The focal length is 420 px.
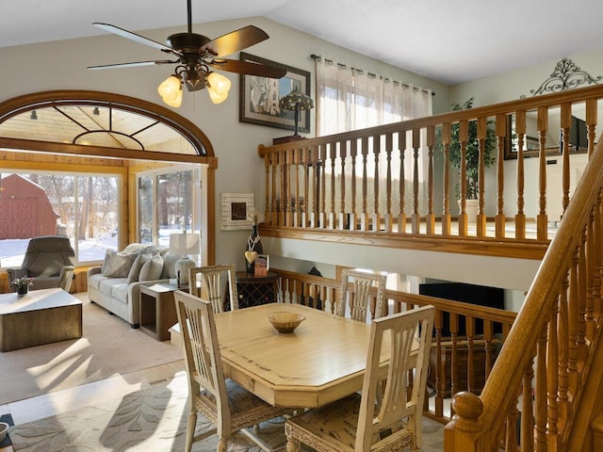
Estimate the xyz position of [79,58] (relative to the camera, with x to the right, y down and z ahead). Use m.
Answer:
(-1.96, -1.48, 3.69)

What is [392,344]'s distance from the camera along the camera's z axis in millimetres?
1894

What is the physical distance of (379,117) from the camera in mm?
6141

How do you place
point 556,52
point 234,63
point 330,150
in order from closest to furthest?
point 234,63
point 330,150
point 556,52

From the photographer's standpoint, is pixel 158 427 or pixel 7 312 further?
pixel 7 312

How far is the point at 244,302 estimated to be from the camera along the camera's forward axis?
4.35m

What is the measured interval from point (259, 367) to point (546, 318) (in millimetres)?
1340

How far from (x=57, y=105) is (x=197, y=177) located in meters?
3.06

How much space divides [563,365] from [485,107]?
1.75 meters

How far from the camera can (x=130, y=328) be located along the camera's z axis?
5.51 metres

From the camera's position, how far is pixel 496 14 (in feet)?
16.0

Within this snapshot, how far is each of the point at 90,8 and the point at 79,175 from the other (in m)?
5.74

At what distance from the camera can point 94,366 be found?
4176 mm

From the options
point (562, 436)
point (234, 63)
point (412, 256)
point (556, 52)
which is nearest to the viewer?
point (562, 436)

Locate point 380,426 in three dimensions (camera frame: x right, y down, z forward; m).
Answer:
(0.36, 0.92, 1.91)

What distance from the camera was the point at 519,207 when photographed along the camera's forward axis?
8.38ft

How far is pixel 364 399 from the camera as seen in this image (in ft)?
5.98

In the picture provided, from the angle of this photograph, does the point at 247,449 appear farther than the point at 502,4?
No

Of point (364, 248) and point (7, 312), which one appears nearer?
point (364, 248)

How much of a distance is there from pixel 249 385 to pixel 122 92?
3.11 metres

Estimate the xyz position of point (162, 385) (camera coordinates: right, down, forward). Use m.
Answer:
(-1.23, 1.41, 3.70)

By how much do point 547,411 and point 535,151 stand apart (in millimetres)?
5541

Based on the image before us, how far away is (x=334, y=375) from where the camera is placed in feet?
6.60
